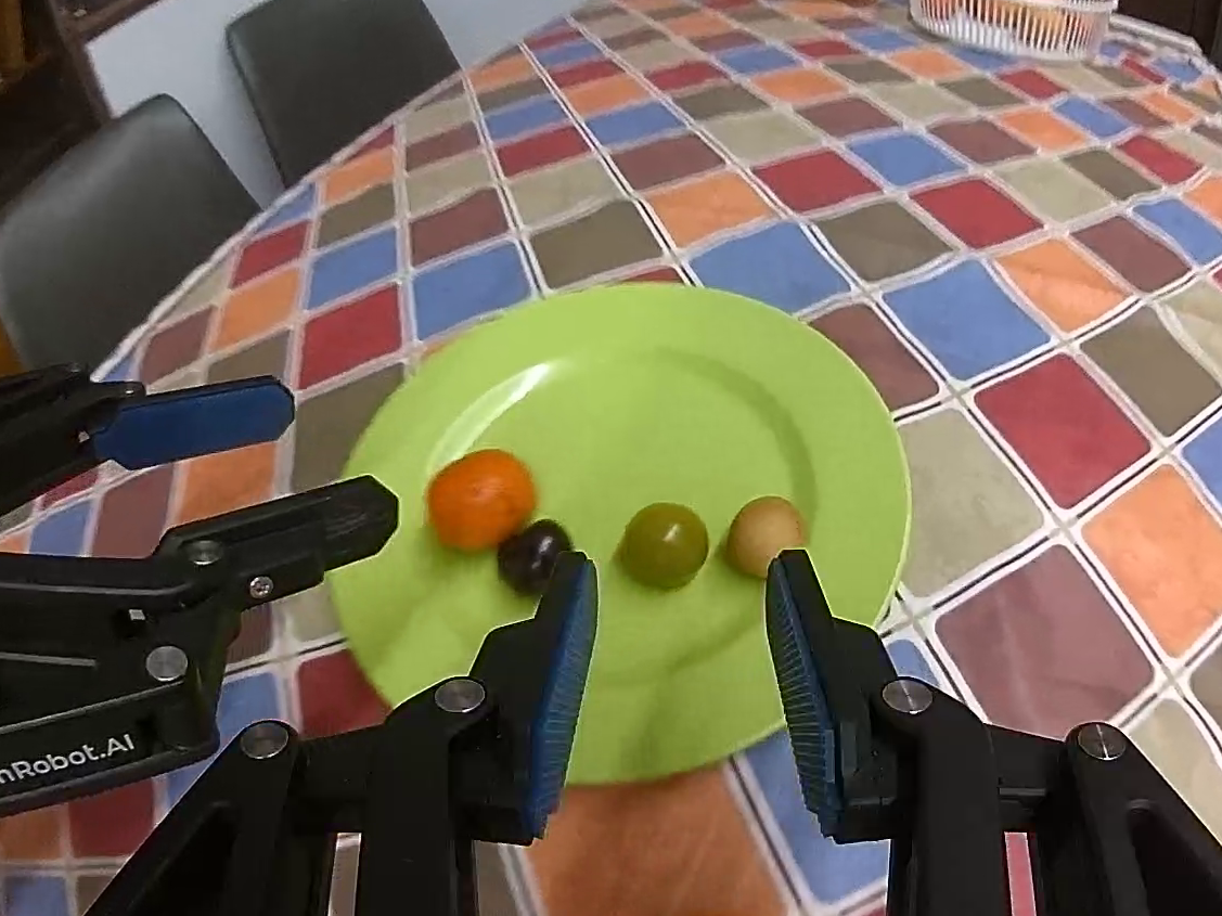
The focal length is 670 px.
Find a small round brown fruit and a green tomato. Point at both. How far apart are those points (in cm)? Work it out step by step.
Small round brown fruit: pixel (770, 526), depth ~ 21.2 cm
Green tomato: pixel (661, 551), depth ~ 21.4 cm
Difference in the image plane ~ 3.6 cm
Depth difference = 21.4 - 21.2 = 0.2 cm
Distance = sqrt(difference in the image plane**2 + depth difference**2) = sqrt(3.6**2 + 0.2**2) = 3.6 cm
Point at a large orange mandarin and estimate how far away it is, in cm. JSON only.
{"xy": [481, 497], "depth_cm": 22.1}
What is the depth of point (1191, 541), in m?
0.21
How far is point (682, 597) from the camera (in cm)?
22.1
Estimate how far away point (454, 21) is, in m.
1.17
